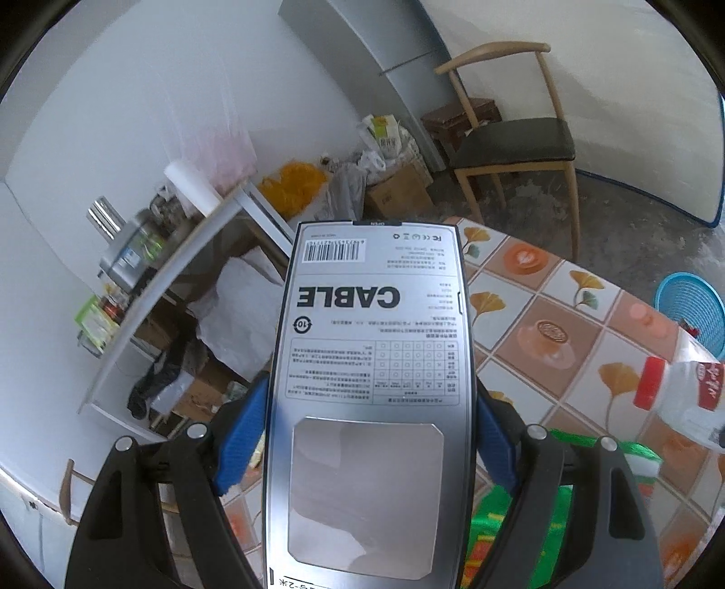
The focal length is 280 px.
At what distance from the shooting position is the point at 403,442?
0.09 metres

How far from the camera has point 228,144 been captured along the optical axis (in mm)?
614

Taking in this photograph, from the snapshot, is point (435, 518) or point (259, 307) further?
point (259, 307)

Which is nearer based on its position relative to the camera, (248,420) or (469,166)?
(248,420)

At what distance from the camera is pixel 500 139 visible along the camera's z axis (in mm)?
695

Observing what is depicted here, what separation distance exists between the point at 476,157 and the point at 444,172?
0.90 m

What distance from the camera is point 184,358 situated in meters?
1.03

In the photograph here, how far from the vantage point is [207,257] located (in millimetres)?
1545

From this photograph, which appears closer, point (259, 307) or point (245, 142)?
point (245, 142)

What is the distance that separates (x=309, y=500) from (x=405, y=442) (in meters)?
0.04

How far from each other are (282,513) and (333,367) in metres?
0.07

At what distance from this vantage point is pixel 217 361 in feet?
3.88

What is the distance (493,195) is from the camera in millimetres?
1159

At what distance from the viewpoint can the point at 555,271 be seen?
294 millimetres

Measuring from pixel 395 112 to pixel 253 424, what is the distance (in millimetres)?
1728

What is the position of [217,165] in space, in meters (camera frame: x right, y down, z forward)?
(-0.392, -0.376, 0.606)

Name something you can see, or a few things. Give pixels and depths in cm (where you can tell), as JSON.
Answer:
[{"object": "wooden chair", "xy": [517, 141], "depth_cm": 64.3}, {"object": "white shelf", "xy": [150, 290], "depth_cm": 64.3}, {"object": "flat grey cable box", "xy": [372, 345]}]

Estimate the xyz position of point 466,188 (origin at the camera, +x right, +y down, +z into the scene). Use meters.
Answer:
(0.335, -0.375, 0.797)
